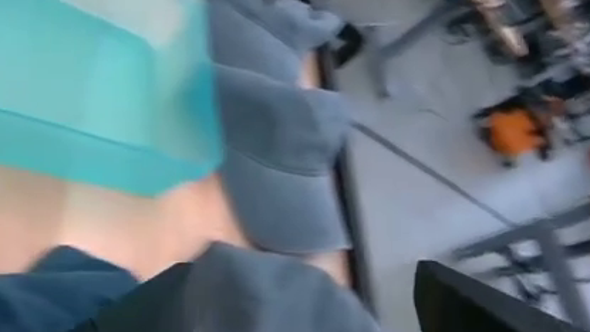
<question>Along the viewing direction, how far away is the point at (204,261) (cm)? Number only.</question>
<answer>32.7</answer>
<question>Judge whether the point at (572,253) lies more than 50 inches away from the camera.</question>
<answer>Yes.</answer>
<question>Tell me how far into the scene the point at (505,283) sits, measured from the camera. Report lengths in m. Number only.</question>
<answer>2.863</answer>
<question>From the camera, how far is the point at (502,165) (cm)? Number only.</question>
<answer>422.3</answer>
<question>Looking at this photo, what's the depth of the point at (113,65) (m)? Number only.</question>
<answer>0.388</answer>
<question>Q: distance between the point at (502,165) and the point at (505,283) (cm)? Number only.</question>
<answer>163.0</answer>
